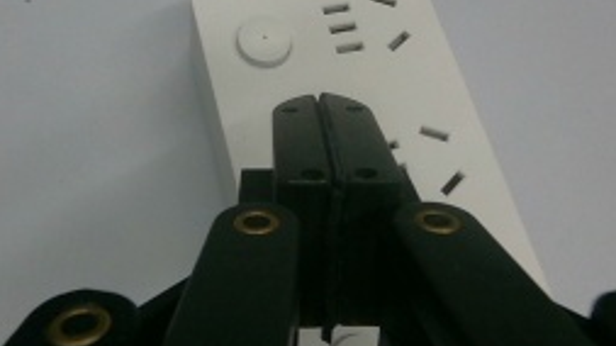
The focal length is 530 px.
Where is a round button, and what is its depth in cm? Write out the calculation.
Location: (266, 42)
Edge pixels: (237, 41), (290, 41)
Size in pixels = 290 - 237 = 53 px
Actual size: about 1.4 cm
Depth = focal length * actual size / size in pixels = 530 * 1.4 / 53 = 14.0 cm
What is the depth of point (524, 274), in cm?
6.7
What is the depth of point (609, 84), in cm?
18.8
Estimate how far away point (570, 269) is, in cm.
16.1
